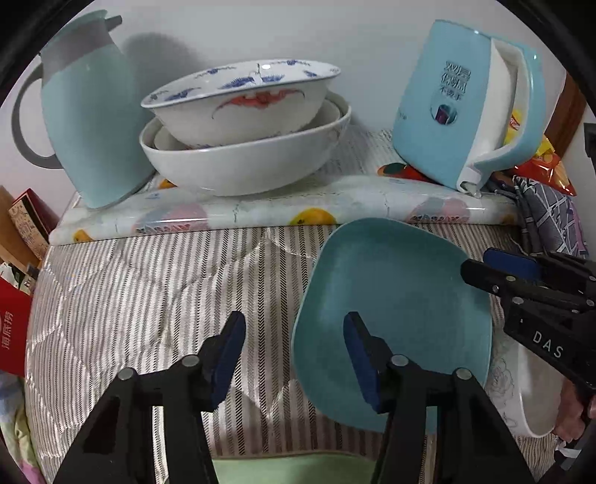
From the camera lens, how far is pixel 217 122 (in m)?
0.124

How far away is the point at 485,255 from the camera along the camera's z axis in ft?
0.473

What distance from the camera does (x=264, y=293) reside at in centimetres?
16.2

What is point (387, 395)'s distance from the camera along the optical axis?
6.5cm

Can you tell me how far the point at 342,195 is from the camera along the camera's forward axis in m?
0.180

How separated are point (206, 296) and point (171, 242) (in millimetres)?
65

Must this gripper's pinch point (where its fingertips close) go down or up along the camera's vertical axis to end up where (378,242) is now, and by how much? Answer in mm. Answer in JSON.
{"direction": "up", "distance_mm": 47}

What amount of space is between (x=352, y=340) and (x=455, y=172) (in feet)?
0.716

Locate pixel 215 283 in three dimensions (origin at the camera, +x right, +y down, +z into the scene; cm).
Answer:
(-6.0, 1.8, 16.5)

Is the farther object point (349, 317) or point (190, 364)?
point (349, 317)

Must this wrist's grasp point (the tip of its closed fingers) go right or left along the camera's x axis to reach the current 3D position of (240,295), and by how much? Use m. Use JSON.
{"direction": "left", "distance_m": 0.039}

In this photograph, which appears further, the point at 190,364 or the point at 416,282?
the point at 416,282

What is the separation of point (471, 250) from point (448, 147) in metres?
0.109

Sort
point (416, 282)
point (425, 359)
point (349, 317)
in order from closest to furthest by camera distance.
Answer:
point (349, 317)
point (425, 359)
point (416, 282)

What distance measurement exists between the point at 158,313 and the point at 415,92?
0.329 metres

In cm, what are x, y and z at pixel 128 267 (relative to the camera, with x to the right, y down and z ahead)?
(-15.3, 0.8, 17.1)

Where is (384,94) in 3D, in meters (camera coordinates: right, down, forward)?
(0.132, -0.240, 0.251)

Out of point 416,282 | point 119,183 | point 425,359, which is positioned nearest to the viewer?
point 425,359

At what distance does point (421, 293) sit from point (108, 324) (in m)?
0.261

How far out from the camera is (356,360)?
0.093 meters

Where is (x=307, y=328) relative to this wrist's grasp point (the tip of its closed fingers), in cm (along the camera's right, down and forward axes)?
(0.8, 0.7, 0.1)

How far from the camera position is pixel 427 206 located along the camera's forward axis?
177 mm

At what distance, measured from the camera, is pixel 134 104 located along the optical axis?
0.158 meters

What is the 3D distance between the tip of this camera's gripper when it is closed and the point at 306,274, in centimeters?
4.7

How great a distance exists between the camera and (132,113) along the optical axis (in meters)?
0.162

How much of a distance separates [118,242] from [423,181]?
33.0 centimetres

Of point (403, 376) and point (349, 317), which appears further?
point (349, 317)
